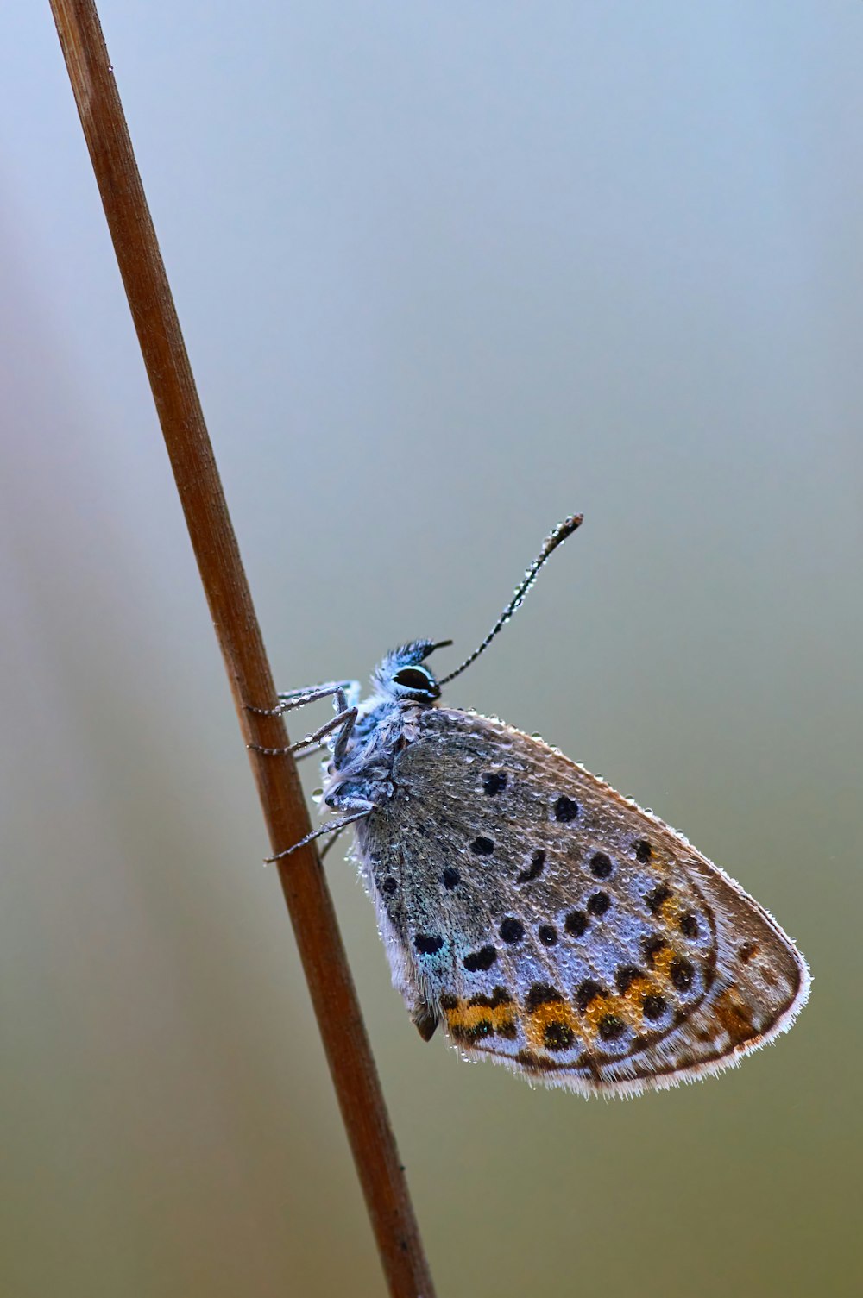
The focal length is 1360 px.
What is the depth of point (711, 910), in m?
0.038
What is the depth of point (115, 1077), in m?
0.055
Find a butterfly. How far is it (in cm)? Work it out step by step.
Location: (542, 893)
Endpoints: (292, 691), (737, 1061)
Span in the image = sqrt((737 - 292)^2 + (1061 - 691)^2) = 579 px
Physical span: about 1.7 cm
Depth = focal length * physical span / span in the image = 1360 * 1.7 / 579 = 4.0 cm
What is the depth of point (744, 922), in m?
0.038
